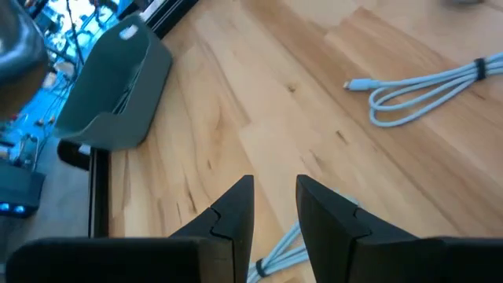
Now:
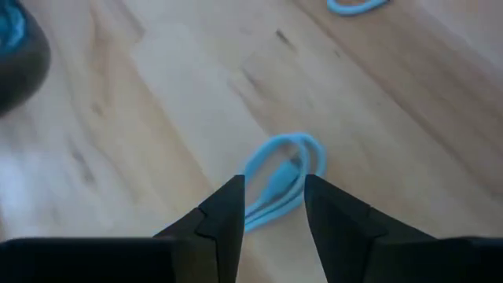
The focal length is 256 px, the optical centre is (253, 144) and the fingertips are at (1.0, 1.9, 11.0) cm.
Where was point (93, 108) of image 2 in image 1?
[207, 164]
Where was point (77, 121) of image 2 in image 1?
[194, 171]
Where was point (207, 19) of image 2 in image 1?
[292, 119]
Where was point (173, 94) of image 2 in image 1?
[263, 162]
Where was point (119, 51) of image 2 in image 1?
[232, 131]
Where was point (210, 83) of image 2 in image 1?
[289, 158]
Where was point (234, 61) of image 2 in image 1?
[306, 146]
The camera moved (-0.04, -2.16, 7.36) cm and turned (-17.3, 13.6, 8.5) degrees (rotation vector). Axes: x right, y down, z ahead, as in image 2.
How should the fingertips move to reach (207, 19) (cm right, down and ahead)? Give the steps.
In image 1: (292, 119)
Lens distortion: small
Without the rotation = (292, 119) rotated by (17.3, -13.6, -8.5) degrees = (221, 35)
Shift in y = 35 - 19 = 16 px
Pixels from centre = 35 - 144 = -109 px
Depth = (focal length * move down - pixels from centre * move ahead) / shift = (256 * (-2.16) - (-109) * 7.36) / 16 = (-552.96 - (-802.24)) / 16 = 249.28 / 16 = 15.6 cm
Right of the camera = (x - centre x) * depth / focal length = (207 - 253) * 15.6 / 256 = -2.8 cm
Down from the camera = (y - centre y) * depth / focal length = (19 - 144) * 15.6 / 256 = -7.6 cm
From the fingertips = (right, down, depth) - fingertips = (-2.8, -7.6, 15.6) - (1.0, 1.9, 11.0) = (-3.8, -9.5, 4.6) cm
Between the fingers? no
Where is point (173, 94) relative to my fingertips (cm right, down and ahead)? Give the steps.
In image 1: (263, 162)
Lens distortion: small
Without the rotation = (263, 162) rotated by (17.3, -13.6, -8.5) degrees = (197, 86)
Shift in x = 197 - 173 = 24 px
Pixels from centre = 197 - 253 = -56 px
Depth = (focal length * move right - pixels from centre * move ahead) / shift = (256 * (-0.04) - (-56) * 7.36) / 24 = (-10.24 - (-412.16)) / 24 = 401.92 / 24 = 16.7 cm
Right of the camera = (x - centre x) * depth / focal length = (173 - 253) * 16.7 / 256 = -5.2 cm
Down from the camera = (y - centre y) * depth / focal length = (94 - 144) * 16.7 / 256 = -3.3 cm
From the fingertips = (right, down, depth) - fingertips = (-5.2, -3.3, 16.7) - (1.0, 1.9, 11.0) = (-6.2, -5.2, 5.7) cm
Between the fingers? no
